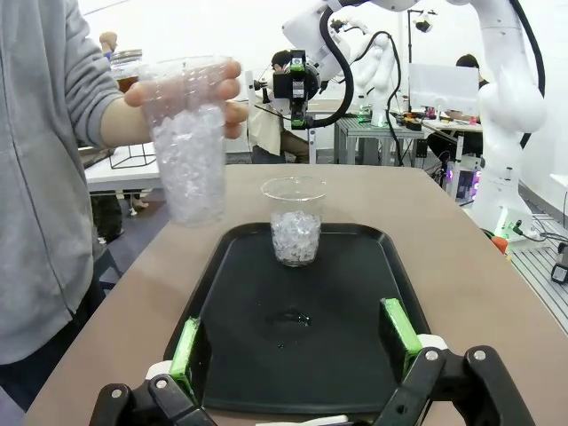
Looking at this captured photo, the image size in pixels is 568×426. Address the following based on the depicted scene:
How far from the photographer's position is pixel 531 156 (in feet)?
8.31

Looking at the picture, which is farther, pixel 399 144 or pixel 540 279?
pixel 399 144

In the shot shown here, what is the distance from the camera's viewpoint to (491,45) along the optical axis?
56.1cm

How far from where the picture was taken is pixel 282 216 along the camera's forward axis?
1.324 ft

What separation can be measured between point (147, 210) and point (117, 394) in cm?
304.3

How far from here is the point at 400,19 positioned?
2.98m

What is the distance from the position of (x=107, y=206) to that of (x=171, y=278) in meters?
2.25

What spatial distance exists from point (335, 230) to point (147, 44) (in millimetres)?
3997

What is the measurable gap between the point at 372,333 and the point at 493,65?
67.2cm

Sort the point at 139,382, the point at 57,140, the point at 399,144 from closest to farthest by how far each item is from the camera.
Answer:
the point at 139,382, the point at 57,140, the point at 399,144

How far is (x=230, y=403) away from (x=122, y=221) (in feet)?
9.20

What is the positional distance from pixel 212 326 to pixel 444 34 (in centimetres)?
383.3

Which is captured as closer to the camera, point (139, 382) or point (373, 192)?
point (139, 382)

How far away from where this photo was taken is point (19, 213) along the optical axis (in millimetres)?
296

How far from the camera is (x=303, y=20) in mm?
635

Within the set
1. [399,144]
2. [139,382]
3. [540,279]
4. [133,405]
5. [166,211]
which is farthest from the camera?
[166,211]

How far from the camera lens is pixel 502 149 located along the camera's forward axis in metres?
0.65

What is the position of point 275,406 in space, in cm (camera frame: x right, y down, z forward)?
(-0.8, 16.3, 24.8)

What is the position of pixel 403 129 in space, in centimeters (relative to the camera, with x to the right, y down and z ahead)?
(90.1, -67.8, 226.4)

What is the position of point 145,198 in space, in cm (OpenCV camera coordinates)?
(-144.2, -21.1, 313.7)

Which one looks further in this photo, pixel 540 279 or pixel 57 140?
pixel 540 279

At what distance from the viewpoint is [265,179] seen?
2.575ft

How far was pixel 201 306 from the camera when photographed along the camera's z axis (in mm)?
366
